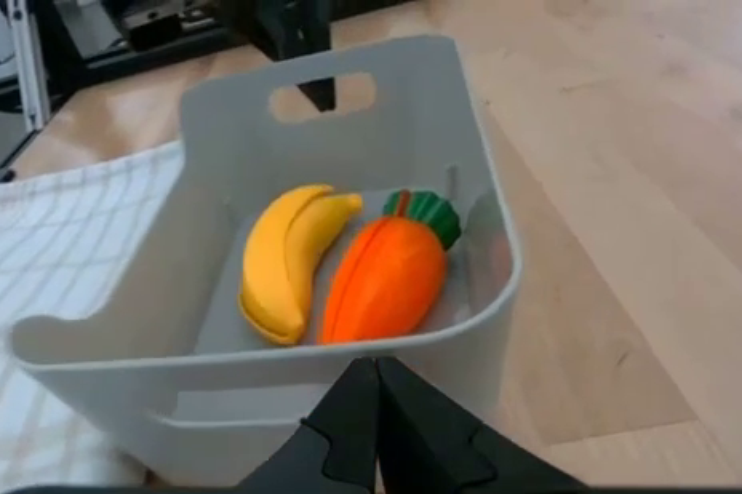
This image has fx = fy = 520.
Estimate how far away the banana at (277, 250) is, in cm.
23.9
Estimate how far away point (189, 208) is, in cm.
25.1
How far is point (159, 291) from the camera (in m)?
0.22
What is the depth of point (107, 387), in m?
0.13
